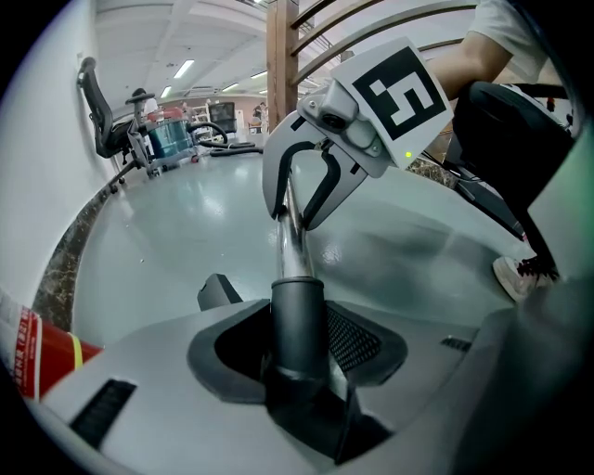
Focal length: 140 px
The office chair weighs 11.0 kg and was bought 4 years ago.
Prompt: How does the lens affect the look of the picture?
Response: Strong fisheye distortion with dark corners.

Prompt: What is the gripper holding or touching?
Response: The gripper's jaws are around a shiny metal tube with a black lower section.

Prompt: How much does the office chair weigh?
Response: The office chair weighs 11.0 kg.

Prompt: Please tell me the depth of the spot at (296, 266) as seen from the camera.
Response: 10.7 cm.

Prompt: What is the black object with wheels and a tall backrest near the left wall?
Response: It is an office chair.

